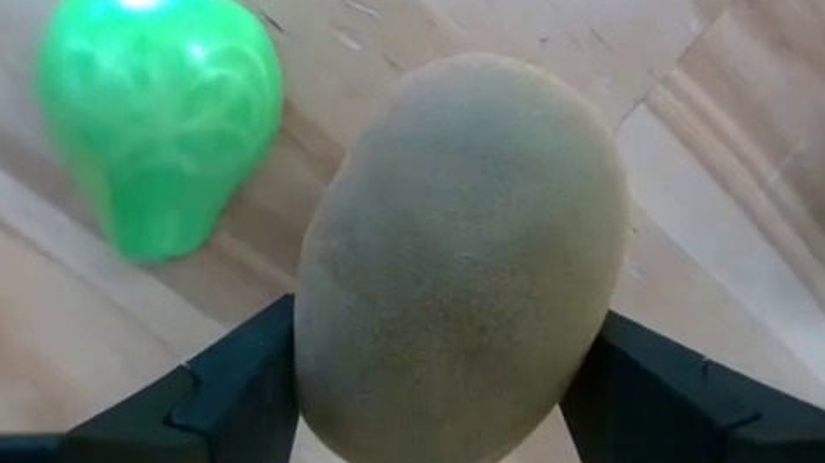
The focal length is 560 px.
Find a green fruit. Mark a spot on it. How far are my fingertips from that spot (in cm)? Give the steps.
Where the fingertips would meet: pixel (435, 311), depth ≈ 10.9 cm
Green fruit: pixel (467, 234), depth ≈ 7.8 cm
Ahead = object depth − fingertip depth = 7.8 − 10.9 = -3.1 cm
Right of the fingertips ≈ 0.1 cm
Down from the fingertips ≈ -1.6 cm
Distance = √(ahead² + right² + down²) = √((-3.1)² + 0.1² + (-1.6)²) = 3.5 cm
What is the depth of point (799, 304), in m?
0.15
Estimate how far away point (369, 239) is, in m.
0.08
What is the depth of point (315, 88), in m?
0.12
